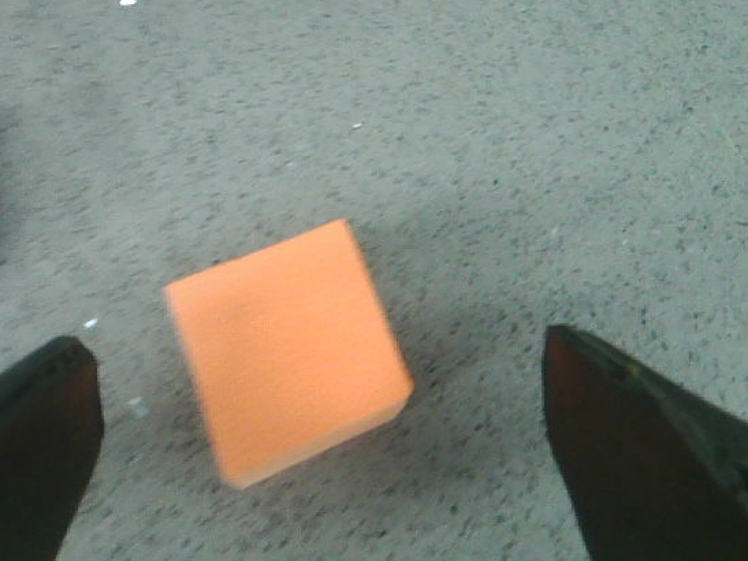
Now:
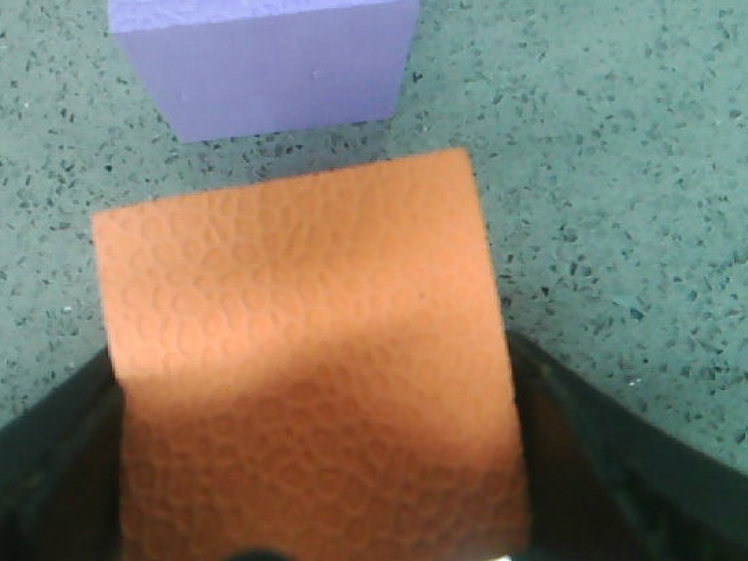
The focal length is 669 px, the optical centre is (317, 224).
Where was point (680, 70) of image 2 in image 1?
[181, 237]
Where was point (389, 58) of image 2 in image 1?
out of view
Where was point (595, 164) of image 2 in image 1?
[121, 308]
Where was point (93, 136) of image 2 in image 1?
out of view
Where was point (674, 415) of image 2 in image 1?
[162, 475]
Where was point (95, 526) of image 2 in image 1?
on the gripper
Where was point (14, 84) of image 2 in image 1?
out of view
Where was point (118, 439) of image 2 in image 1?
on the gripper
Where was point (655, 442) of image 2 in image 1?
on the gripper
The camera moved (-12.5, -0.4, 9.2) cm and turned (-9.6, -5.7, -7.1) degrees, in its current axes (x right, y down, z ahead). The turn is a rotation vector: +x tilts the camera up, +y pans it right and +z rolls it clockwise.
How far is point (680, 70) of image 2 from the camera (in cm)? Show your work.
Same point in image 1: (181, 237)
Lens distortion: small
With the camera's turn undone = (181, 237) rotated by (9.6, 5.7, 7.1) degrees = (254, 112)
Shift in x = 254 - 680 = -426 px
Pixels from centre = 254 - 317 = -63 px
Depth = (focal length * move right - pixels from centre * move ahead) / shift = (669 * (-12.5) - (-63) * 9.2) / (-426) = (-8362.5 - (-579.6)) / (-426) = -7782.9 / (-426) = 18.3 cm
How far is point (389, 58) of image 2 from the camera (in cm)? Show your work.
Same point in image 1: out of view, so can't triangulate
Depth by eye: about 14.9 cm
